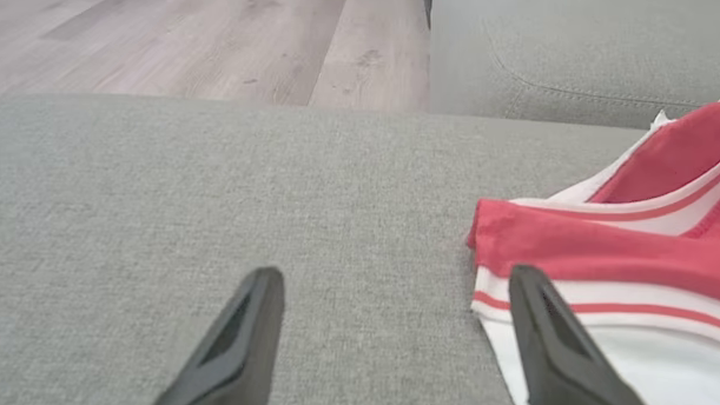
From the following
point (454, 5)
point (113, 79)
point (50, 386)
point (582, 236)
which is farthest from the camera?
point (113, 79)

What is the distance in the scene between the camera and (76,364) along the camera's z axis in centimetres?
17.9

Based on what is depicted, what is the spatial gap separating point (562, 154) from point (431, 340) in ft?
0.56

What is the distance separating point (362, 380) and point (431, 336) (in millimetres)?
30

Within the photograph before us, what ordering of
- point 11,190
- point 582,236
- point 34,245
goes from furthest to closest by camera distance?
point 11,190 > point 34,245 > point 582,236

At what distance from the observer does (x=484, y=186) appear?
0.28 metres

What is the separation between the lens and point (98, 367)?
0.583 ft

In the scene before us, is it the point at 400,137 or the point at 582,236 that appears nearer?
the point at 582,236

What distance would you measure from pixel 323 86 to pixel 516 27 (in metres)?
0.76

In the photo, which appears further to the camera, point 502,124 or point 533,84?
point 533,84

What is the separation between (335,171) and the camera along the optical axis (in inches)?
11.27

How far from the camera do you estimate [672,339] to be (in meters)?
0.18

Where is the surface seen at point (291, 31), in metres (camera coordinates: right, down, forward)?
(-0.190, -0.485, 1.683)

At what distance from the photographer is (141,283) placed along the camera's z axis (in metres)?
0.21

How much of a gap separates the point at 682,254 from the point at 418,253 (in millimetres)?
95

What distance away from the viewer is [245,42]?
61.83 inches

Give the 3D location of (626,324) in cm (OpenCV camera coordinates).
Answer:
(8.8, 4.0, 18.3)

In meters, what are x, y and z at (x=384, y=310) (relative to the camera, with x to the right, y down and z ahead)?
(0.009, 0.038, 0.198)

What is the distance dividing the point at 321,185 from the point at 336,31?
4.924 ft

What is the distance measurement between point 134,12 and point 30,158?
159.8cm

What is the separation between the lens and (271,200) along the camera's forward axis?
26.1 centimetres

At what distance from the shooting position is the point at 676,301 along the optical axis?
18.6 centimetres

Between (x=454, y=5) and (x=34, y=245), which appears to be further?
(x=454, y=5)
